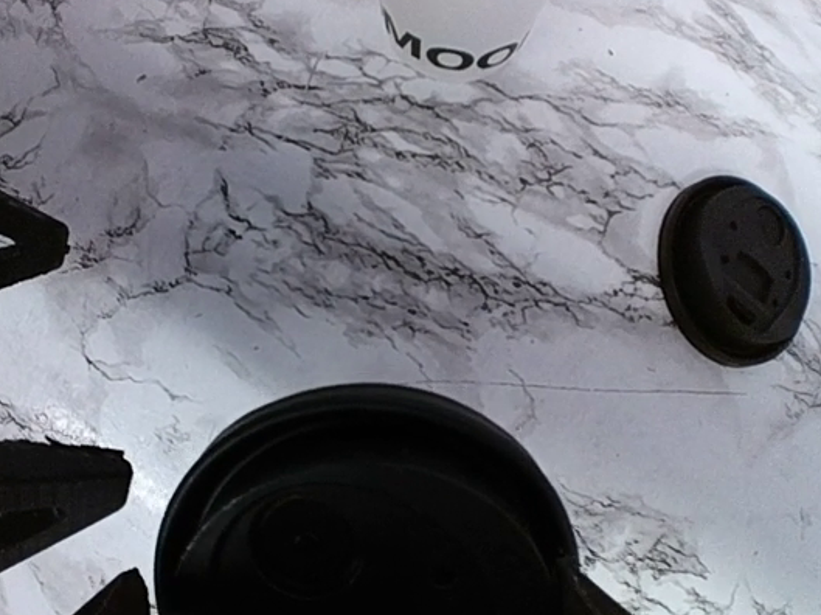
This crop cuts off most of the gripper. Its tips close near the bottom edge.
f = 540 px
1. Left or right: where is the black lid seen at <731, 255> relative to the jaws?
right
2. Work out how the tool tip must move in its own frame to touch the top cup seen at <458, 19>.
right: 4.1cm; up: 11.5cm; forward: 13.6cm
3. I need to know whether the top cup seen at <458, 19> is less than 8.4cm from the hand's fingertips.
no
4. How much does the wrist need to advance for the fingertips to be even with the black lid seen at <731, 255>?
11.9cm
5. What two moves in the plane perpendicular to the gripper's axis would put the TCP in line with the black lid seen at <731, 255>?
right: 16.7cm; up: 3.6cm
